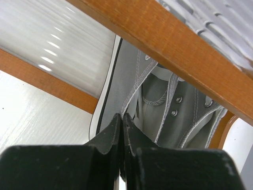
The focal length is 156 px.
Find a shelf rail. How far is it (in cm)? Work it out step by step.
Position in the image: (166, 44)
Endpoints: (159, 62), (184, 25)
Apparent span = √((184 − 159)² + (62 − 25)²) = 45 px
Physical span ≈ 2.1 cm
Depth = focal length × physical span / apparent span = 156 × 2.1 / 45 = 7.3 cm
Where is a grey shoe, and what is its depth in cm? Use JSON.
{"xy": [158, 95], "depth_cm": 17.0}
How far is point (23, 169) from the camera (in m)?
0.03
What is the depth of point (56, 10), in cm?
19.5
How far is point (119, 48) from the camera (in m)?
0.19
